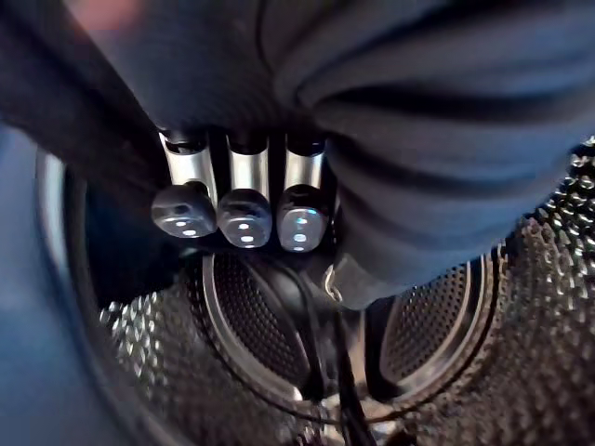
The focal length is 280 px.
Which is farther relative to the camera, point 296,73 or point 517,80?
point 296,73

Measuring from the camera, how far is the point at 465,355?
47.1 cm

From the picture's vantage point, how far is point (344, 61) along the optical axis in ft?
0.20

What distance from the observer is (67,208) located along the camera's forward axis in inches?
6.68

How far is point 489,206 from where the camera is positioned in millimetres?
61

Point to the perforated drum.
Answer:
(261, 325)

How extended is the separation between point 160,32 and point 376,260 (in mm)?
90

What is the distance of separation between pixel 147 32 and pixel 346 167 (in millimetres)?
69

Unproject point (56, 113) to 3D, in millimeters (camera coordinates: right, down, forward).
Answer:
(-70, -33, 80)

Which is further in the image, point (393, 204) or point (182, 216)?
point (182, 216)

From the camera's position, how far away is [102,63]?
77 mm

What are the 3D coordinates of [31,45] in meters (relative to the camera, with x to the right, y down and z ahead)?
(-0.068, -0.046, 0.069)

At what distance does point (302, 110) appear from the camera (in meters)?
0.09

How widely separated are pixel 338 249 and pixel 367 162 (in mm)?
39

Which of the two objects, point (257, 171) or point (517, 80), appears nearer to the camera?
point (517, 80)

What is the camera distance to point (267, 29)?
6.5cm

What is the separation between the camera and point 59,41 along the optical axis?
0.07m
